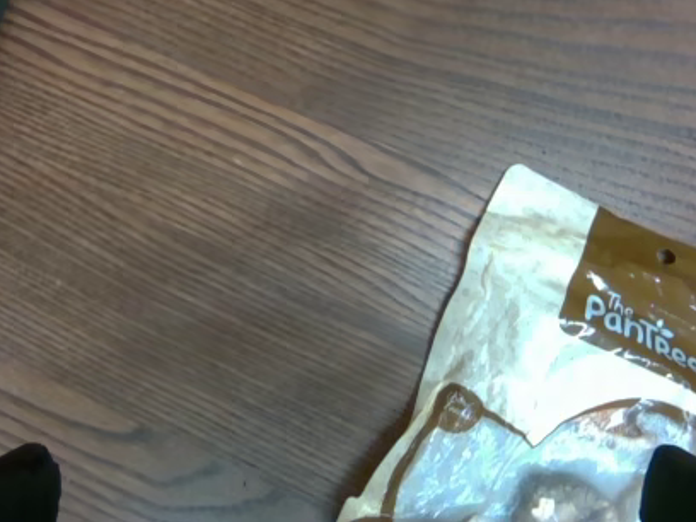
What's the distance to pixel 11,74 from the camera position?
26.6 cm
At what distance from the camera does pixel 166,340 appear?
25.6 cm
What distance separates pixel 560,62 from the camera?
25.4 cm
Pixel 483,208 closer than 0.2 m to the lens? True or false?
false
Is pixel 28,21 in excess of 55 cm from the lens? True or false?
false
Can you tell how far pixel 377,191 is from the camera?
25.5 cm
